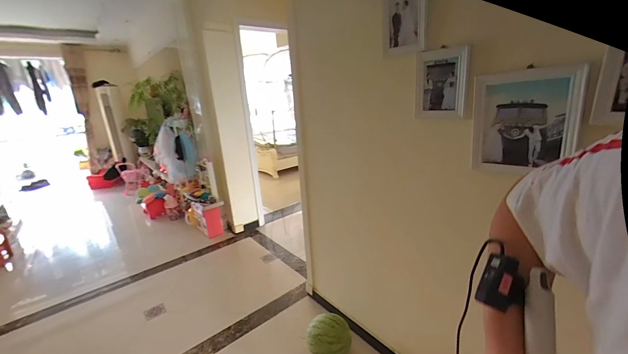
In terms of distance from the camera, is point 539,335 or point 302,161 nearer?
point 539,335

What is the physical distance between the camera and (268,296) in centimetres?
248.5

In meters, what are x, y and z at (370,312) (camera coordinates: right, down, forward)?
(0.355, 0.849, 1.721)

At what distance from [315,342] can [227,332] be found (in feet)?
2.159

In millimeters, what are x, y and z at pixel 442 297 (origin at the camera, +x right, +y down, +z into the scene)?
(680, 634, 1451)

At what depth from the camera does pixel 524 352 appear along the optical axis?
339 millimetres

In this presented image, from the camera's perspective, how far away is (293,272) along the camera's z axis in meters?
2.563

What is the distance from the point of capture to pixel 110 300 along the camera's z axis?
82.99 inches

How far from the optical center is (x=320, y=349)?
1.425 metres

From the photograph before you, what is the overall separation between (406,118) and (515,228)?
1210mm

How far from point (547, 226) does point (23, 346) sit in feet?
9.208

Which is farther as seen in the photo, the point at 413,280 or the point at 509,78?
the point at 413,280

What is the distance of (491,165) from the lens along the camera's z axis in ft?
2.971

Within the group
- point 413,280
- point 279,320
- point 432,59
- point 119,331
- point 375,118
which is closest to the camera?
point 432,59

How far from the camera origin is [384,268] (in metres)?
1.718

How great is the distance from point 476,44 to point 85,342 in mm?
2857

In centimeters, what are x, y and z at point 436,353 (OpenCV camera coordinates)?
(62.5, 89.6, 139.7)

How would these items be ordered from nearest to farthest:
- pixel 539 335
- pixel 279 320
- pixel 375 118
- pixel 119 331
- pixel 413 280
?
pixel 539 335 < pixel 375 118 < pixel 413 280 < pixel 279 320 < pixel 119 331

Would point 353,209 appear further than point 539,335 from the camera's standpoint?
Yes

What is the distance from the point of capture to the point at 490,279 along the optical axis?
0.362 meters

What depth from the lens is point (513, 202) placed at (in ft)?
1.326

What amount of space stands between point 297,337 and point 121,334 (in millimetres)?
1441

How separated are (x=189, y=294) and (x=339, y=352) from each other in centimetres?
153.8
